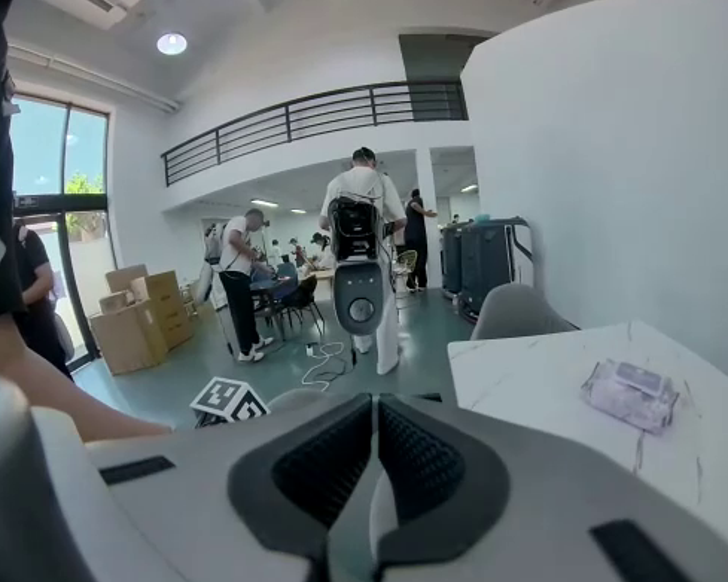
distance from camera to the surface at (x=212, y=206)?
I'd say 16 ft.
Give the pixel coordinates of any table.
(x=554, y=371)
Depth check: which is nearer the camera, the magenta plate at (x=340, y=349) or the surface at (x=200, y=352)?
I can't see the magenta plate here.
